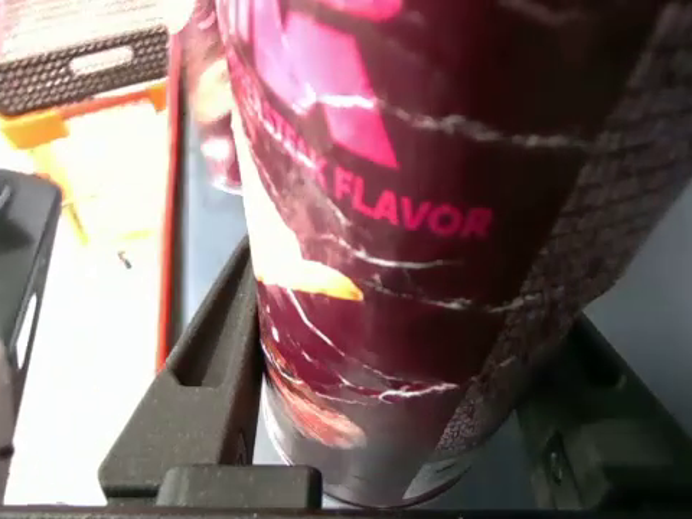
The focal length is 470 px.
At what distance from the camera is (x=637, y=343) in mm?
200

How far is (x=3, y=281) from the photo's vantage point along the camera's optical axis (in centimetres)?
41.3

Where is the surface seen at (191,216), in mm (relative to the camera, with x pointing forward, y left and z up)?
(259, 85, 23)

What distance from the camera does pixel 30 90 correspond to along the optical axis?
1.891 ft

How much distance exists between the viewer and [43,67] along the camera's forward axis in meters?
0.561

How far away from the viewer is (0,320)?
0.390 metres

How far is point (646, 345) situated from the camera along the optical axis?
200 mm

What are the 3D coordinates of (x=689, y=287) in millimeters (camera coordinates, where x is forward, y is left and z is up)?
(216, -159, -13)

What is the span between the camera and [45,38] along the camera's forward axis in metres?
0.562

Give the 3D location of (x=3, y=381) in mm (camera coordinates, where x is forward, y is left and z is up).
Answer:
(371, 270, -96)

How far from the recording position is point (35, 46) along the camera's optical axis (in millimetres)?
549

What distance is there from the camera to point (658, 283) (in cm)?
21.9
